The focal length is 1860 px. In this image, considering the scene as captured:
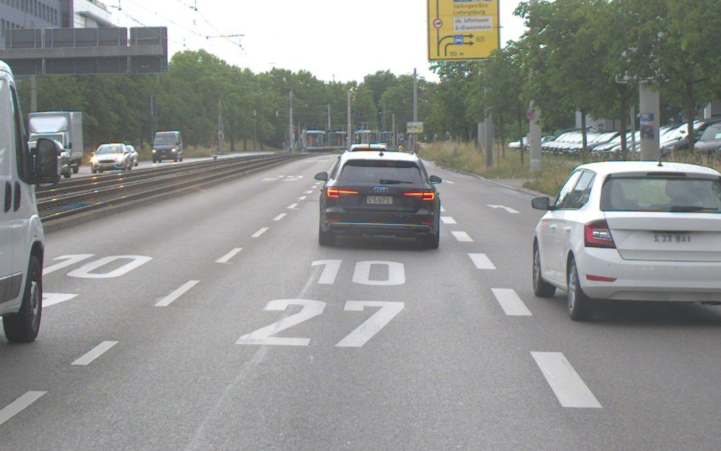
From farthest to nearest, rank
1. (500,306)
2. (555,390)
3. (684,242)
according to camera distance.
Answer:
(500,306) > (684,242) > (555,390)

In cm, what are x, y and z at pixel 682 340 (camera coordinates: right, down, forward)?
(273, 97, 1589)

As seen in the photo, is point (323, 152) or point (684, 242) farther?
point (323, 152)

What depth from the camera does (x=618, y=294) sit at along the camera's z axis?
52.3 feet

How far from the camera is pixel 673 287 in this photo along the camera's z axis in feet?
51.9

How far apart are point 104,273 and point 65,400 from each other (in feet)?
33.2

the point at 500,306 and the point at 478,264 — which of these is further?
the point at 478,264

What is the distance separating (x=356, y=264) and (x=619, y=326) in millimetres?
7761

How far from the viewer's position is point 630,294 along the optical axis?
52.1 ft

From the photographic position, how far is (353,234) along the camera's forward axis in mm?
26726

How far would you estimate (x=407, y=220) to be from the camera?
26146mm

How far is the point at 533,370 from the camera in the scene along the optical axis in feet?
44.3

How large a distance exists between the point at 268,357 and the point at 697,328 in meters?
4.23

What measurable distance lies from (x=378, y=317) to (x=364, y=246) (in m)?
10.1

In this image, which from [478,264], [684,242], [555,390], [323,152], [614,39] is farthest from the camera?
[614,39]

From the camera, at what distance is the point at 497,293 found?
19.8 m

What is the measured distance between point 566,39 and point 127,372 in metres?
35.9

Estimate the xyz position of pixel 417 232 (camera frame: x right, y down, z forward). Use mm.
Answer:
(805, 93, 26093)

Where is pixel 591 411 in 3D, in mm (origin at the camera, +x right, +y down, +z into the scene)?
(1426, 1138, 11531)

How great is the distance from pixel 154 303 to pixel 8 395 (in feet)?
21.5

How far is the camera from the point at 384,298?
19059 millimetres

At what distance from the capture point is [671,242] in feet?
52.1

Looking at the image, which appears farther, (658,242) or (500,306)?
(500,306)
